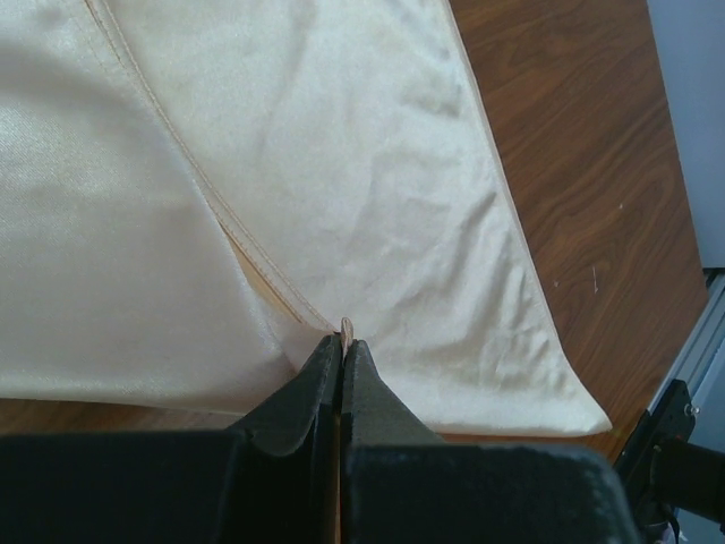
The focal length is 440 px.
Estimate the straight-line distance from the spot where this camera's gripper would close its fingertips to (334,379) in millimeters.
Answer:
42

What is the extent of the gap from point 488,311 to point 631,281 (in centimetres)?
21.7

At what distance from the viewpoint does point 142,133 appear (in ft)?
0.561

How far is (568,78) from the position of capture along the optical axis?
0.359m

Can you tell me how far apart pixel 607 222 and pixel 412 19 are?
0.857ft

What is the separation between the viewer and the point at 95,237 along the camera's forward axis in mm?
162

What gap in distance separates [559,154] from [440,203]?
0.468 feet

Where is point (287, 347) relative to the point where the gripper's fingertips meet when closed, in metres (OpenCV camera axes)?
(-0.029, 0.008, 0.052)

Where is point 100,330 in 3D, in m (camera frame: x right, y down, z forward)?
(-0.100, 0.020, 0.162)

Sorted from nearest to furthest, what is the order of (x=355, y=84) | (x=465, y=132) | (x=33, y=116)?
(x=33, y=116), (x=355, y=84), (x=465, y=132)

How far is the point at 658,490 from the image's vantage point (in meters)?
0.425

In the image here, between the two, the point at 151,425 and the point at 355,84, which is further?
the point at 355,84

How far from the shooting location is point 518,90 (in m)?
0.321

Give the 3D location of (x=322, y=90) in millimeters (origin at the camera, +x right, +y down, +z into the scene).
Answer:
(-25, -95, 226)

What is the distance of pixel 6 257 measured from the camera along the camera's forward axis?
14.8 cm

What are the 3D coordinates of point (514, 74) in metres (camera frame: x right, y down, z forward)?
(0.105, -0.146, 0.319)

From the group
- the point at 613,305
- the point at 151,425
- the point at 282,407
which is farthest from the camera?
the point at 613,305

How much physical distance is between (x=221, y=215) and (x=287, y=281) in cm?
4.4

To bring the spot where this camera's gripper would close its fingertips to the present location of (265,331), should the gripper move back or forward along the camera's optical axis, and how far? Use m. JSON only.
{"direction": "forward", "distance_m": 0.044}

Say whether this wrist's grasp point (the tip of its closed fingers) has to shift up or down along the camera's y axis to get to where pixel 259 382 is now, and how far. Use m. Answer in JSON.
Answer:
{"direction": "down", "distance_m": 0.022}

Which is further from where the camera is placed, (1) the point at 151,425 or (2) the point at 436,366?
(2) the point at 436,366

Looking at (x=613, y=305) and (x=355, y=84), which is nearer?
(x=355, y=84)

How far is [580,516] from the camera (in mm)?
30

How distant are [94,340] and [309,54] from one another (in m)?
0.164

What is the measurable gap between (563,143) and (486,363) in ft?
0.631

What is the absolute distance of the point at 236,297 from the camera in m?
0.186

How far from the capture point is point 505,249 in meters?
0.315
